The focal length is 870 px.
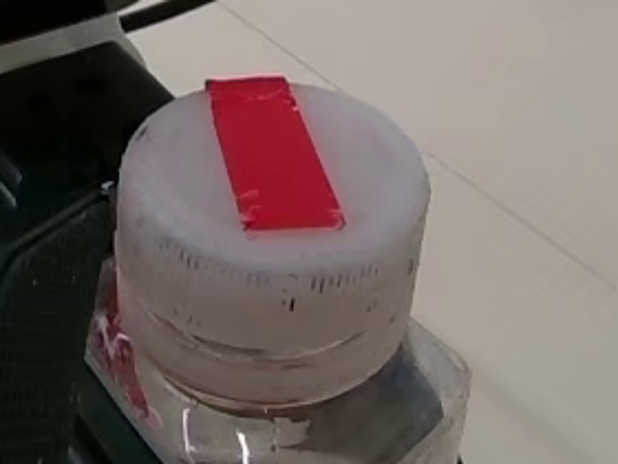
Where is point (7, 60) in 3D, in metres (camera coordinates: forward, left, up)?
(0.156, 0.054, 0.031)

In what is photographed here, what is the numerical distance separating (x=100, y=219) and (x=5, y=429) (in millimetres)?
29

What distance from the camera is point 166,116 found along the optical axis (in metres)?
0.127

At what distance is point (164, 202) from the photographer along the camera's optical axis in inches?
4.19

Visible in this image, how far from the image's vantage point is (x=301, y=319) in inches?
3.94

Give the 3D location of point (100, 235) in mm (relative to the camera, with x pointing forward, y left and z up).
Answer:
(97, 23, 0)

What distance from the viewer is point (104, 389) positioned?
119 mm

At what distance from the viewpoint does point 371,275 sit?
0.330 ft

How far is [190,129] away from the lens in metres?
0.122

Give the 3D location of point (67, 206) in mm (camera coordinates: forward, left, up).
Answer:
(93, 26, 3)

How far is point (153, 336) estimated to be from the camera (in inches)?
4.35

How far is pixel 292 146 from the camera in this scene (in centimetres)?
11.6

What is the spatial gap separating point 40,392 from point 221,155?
44mm

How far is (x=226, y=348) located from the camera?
10.2cm
